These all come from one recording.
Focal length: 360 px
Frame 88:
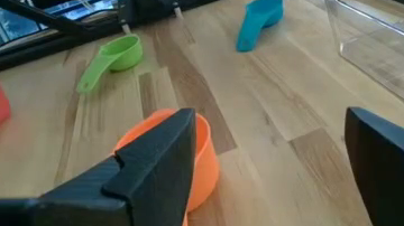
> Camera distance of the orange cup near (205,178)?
Estimated at 29.4 centimetres.
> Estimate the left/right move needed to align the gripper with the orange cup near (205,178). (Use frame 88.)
Roughly 3.9 centimetres to the left.
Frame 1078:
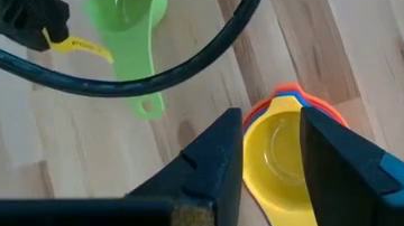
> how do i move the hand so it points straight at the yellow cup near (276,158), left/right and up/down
1.5 centimetres to the right and 10.1 centimetres down to line up with the yellow cup near (276,158).
